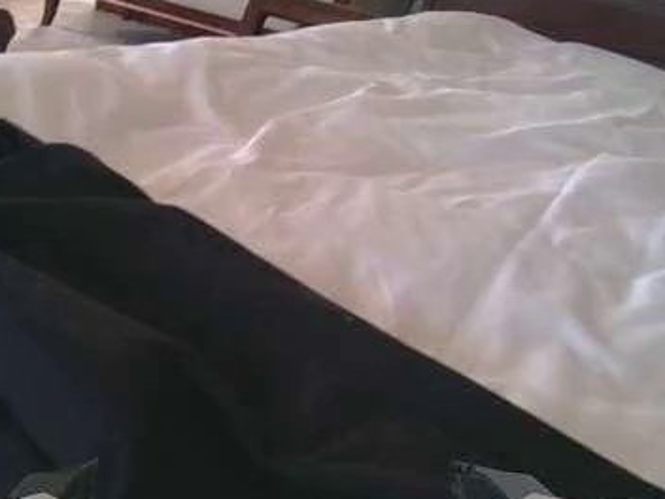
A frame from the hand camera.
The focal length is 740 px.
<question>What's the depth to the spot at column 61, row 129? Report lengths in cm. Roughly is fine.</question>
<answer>Roughly 54cm from the viewpoint.</answer>
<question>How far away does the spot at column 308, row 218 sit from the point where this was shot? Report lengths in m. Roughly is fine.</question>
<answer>Depth: 0.49m.</answer>
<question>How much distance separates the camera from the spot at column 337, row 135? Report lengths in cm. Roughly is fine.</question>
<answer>70cm or so.</answer>
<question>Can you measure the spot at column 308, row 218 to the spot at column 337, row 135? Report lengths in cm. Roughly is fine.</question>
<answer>Straight line: 23cm.</answer>
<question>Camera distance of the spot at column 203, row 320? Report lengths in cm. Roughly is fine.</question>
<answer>33cm from the camera.</answer>
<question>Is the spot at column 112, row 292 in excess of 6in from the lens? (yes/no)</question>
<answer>Yes.</answer>
